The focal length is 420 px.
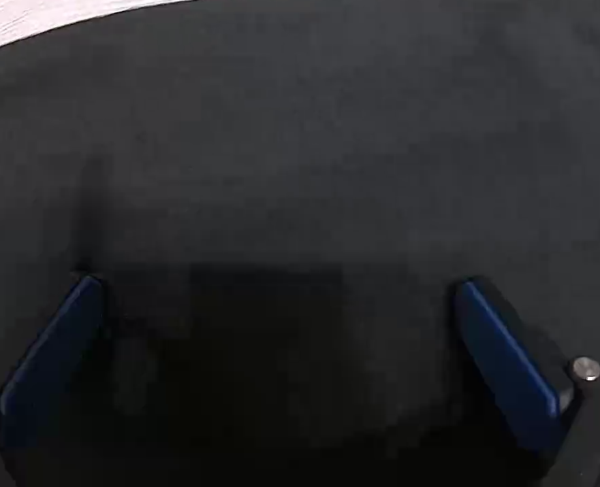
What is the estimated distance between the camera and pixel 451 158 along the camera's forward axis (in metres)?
0.145

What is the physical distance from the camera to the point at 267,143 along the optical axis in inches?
5.91

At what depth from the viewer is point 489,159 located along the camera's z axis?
14.3 centimetres

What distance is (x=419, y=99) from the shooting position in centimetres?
15.0

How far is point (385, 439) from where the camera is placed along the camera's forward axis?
0.369 ft

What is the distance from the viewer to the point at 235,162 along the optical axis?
14.7cm

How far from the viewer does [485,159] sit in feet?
0.470

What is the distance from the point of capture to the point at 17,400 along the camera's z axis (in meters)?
0.067
